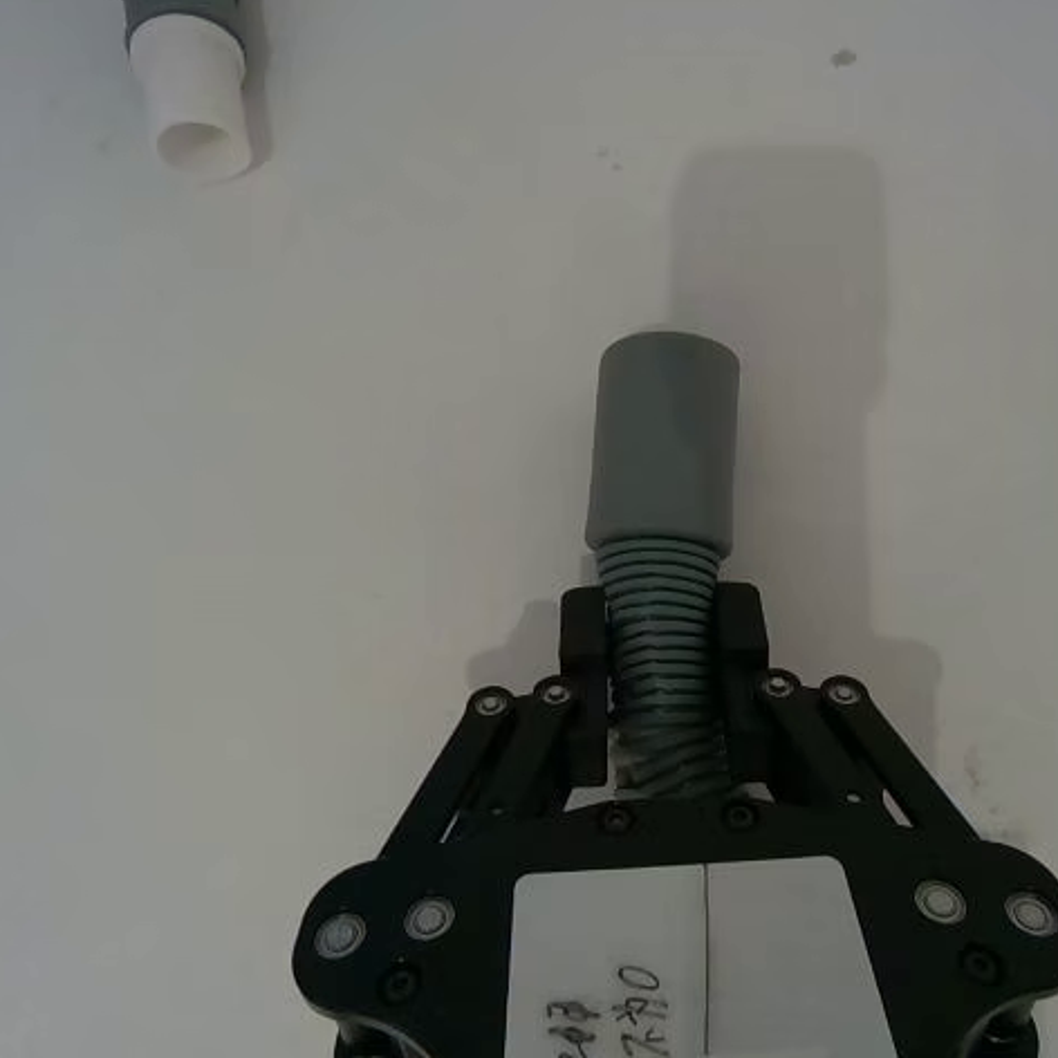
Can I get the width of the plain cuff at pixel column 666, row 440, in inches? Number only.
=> 1.1
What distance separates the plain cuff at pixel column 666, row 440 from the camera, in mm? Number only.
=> 175
